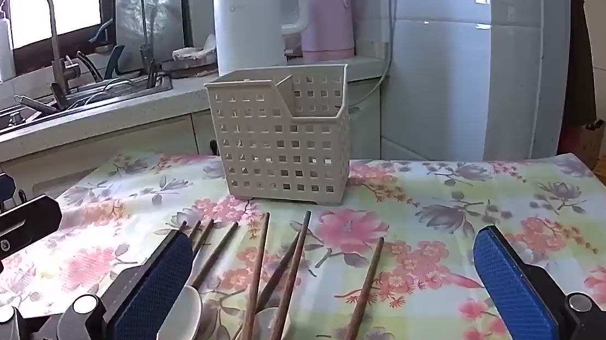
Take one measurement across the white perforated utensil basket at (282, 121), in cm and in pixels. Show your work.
Physical span ≈ 16.4 cm
Edges: (276, 67), (281, 199)
Apparent span = √((281 − 276)² + (199 − 67)²) = 132 px
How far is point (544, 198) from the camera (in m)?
0.36
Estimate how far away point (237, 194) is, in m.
0.40
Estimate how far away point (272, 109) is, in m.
0.35
